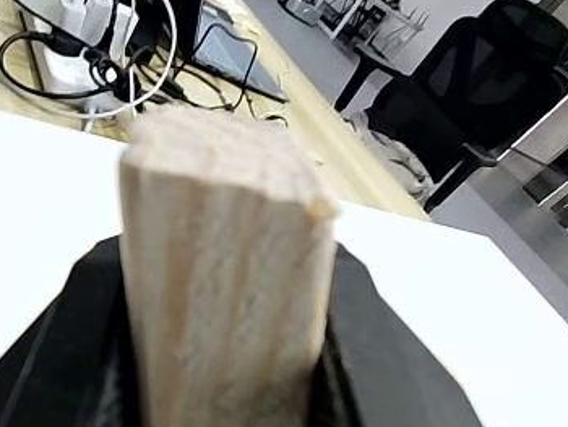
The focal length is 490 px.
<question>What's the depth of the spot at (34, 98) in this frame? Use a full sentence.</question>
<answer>The spot at (34, 98) sits 0.503 m from the camera.</answer>
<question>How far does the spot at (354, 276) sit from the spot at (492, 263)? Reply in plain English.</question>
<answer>Straight-line distance, the spot at (492, 263) to the spot at (354, 276): 1.041 m.</answer>
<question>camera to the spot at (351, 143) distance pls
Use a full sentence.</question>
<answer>In this image, the depth of the spot at (351, 143) is roughly 1.112 m.</answer>
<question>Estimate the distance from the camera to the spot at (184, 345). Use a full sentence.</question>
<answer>In camera coordinates, the spot at (184, 345) has a depth of 0.060 m.</answer>
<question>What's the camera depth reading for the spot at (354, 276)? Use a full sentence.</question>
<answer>The spot at (354, 276) has a depth from the camera of 0.073 m.</answer>
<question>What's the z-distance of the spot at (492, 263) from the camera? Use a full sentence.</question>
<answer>From where the picture was taken, the spot at (492, 263) is about 1.031 m away.</answer>
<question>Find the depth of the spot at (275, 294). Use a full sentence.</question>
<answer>The camera is separated from the spot at (275, 294) by 0.058 m.</answer>
